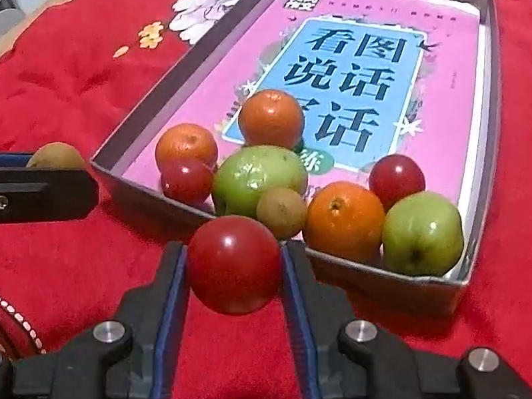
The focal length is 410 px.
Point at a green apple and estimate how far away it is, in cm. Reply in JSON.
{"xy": [425, 228], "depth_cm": 15.7}
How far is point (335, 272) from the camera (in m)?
0.178
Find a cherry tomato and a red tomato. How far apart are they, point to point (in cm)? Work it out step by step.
Cherry tomato: at (183, 177), depth ≈ 21.8 cm
Red tomato: at (232, 255), depth ≈ 10.4 cm
Offset across the image ≈ 3.0 cm
Depth offset = 21.8 - 10.4 = 11.4 cm
Distance = √(offset across the image² + depth offset²) = √(3.0² + 11.4²) = 11.8 cm
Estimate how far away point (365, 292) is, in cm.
18.3
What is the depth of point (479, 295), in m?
0.165
